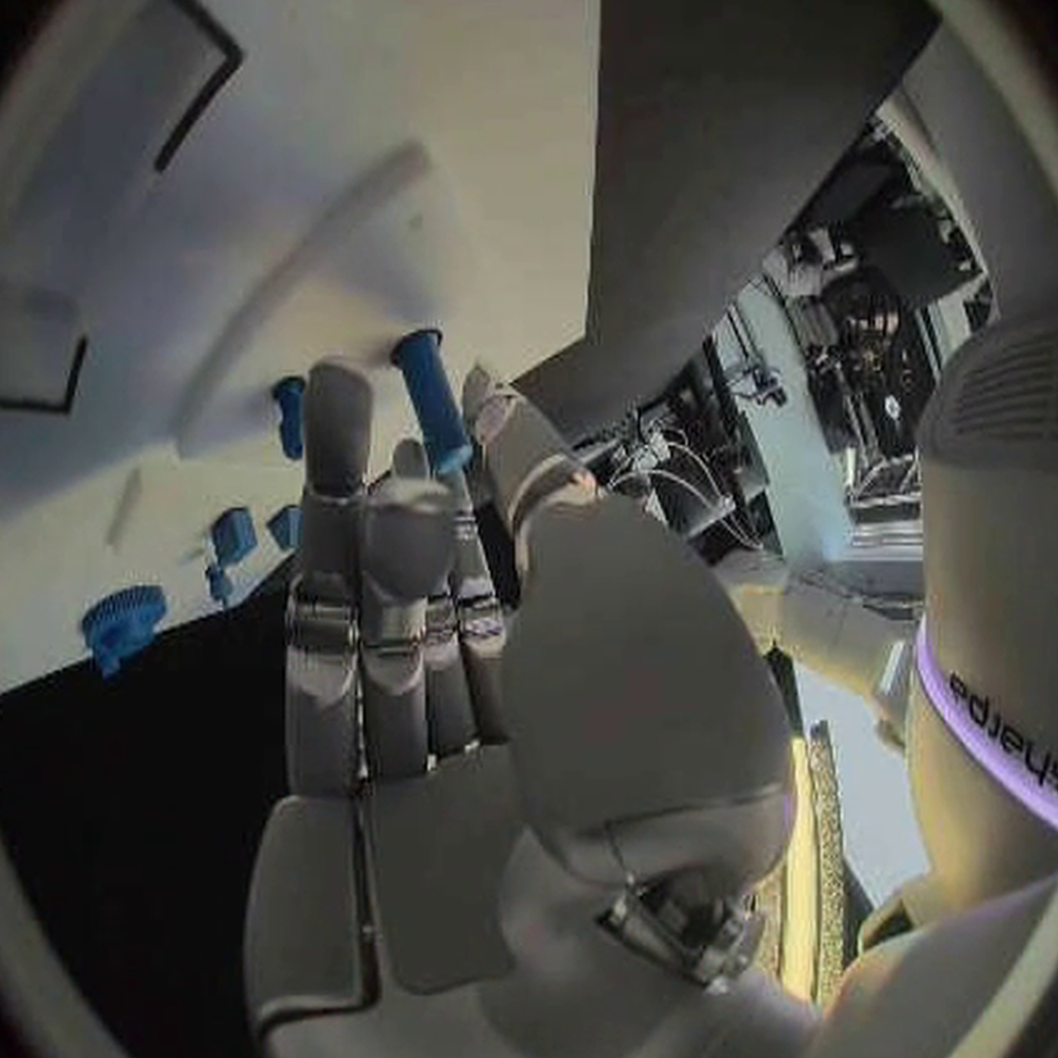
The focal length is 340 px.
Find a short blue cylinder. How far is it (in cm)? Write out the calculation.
Location: (443, 433)
Edge pixels: (413, 334), (450, 471)
Span in pixels = √((450 - 413)² + (471 - 334)²) = 142 px
Real span ≈ 4.7 cm
Depth = focal length × real span / span in pixels = 340 × 4.7 / 142 = 11.3 cm
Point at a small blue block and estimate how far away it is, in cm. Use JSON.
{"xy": [231, 534], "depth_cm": 12.3}
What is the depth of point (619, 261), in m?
0.152
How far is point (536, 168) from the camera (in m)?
0.080
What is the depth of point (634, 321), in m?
0.234
